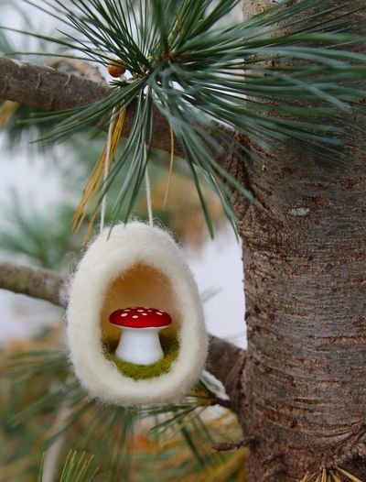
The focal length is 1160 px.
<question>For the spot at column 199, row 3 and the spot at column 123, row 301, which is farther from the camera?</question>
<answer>My answer is the spot at column 123, row 301.</answer>
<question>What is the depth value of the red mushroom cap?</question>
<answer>Approximately 47.6 centimeters.</answer>
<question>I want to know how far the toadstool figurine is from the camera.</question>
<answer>Maybe 47.7 centimeters.</answer>
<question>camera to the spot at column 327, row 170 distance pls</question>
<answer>About 45.2 centimeters.</answer>
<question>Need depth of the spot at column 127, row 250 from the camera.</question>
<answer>Approximately 46.5 centimeters.</answer>
